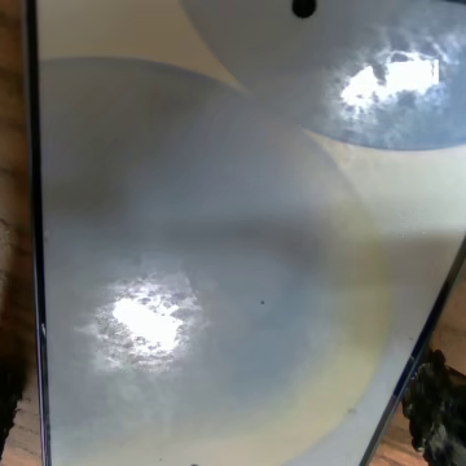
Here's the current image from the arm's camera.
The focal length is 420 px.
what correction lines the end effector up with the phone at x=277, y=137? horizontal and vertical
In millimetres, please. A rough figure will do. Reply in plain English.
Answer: 11 mm right and 55 mm up should do it.
